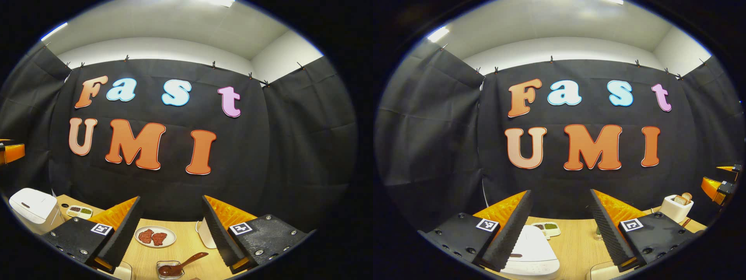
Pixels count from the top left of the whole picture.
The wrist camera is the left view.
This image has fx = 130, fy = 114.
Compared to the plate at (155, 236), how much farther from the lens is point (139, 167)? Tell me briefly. Something like 286 millimetres.
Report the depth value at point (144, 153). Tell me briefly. The camera is 698 millimetres from point (144, 153).
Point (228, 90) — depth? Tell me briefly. 879 millimetres or so.
